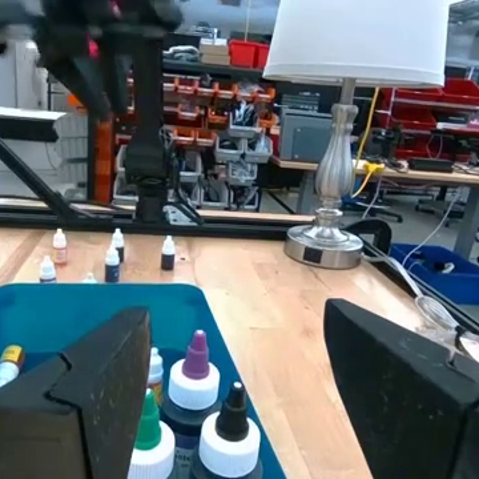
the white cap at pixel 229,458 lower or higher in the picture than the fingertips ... lower
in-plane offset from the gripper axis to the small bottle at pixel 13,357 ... left 0.16 m; down 0.16 m
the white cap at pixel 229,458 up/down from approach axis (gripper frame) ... down 0.10 m
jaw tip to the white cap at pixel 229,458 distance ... 0.11 m
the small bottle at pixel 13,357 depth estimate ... 0.36 m
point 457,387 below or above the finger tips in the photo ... below
